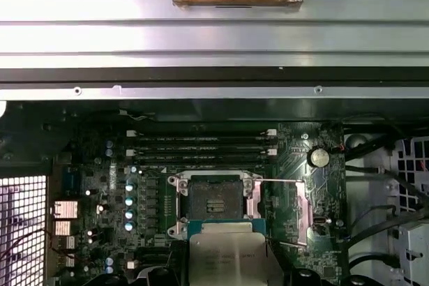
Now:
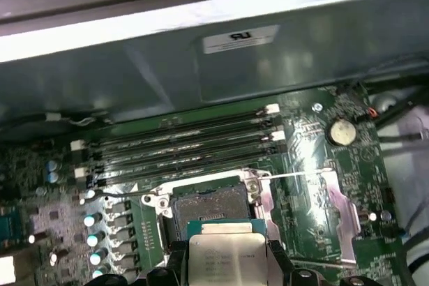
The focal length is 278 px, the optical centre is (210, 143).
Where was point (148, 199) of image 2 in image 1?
[172, 180]
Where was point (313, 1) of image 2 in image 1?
[291, 96]
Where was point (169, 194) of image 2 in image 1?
[188, 179]
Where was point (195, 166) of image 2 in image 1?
[210, 162]
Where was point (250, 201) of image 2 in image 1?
[244, 194]
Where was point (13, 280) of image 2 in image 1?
[75, 217]
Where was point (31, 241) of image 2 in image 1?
[87, 194]
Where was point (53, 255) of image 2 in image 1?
[100, 207]
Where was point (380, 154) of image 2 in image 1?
[344, 178]
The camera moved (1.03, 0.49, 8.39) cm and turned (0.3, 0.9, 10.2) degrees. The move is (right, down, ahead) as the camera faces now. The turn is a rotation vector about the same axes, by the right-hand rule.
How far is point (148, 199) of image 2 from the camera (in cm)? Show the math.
In image 1: (172, 180)
Lens distortion: small
Corrected for the turn = (172, 180) rotated by (-0.3, -0.9, -10.2) degrees = (175, 188)
Parallax in x = 175 - 148 = 27 px
Pixels from centre = 175 - 210 = -35 px
Depth = (focal length * move right - pixels from centre * move ahead) / parallax = (278 * 1.03 - (-35) * 8.39) / 27 = (286.34 - (-293.65)) / 27 = 579.99 / 27 = 21.5 cm
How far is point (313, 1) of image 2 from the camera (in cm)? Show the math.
In image 1: (291, 96)
Lens distortion: small
Corrected for the turn = (291, 96) rotated by (-0.3, -0.9, -10.2) degrees = (277, 85)
Parallax in y = 85 - 1 = 84 px
Pixels from centre = 85 - 143 = -58 px
Depth = (focal length * move down - pixels from centre * move ahead) / parallax = (278 * 0.49 - (-58) * 8.39) / 84 = (136.22 - (-486.62)) / 84 = 622.84 / 84 = 7.4 cm
